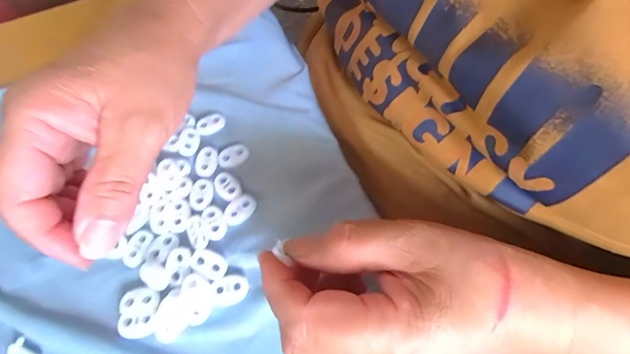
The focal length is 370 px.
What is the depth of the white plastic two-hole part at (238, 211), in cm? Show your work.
Edges: (224, 221), (254, 199)
True size ~ 2.4 cm
Size in the image = sqrt((254 - 224)**2 + (221 - 199)**2) = 37 px
Distance from the camera = focal length * true size / size in the image = 370 * 2.4 / 37 = 24.0 cm
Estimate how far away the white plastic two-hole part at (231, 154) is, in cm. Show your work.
Edges: (218, 163), (248, 149)
True size ~ 2.4 cm
Size in the image = sqrt((248 - 218)**2 + (163 - 149)**2) = 33 px
Distance from the camera = focal length * true size / size in the image = 370 * 2.4 / 33 = 26.9 cm
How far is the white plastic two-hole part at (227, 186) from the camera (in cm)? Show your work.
Edges: (218, 174), (235, 198)
True size ~ 2.0 cm
Size in the image = sqrt((235 - 218)**2 + (198 - 174)**2) = 29 px
Distance from the camera = focal length * true size / size in the image = 370 * 2.0 / 29 = 25.5 cm
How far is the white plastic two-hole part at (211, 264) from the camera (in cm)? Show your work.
Edges: (192, 254), (225, 273)
True size ~ 2.3 cm
Size in the image = sqrt((225 - 192)**2 + (273 - 254)**2) = 38 px
Distance from the camera = focal length * true size / size in the image = 370 * 2.3 / 38 = 22.4 cm
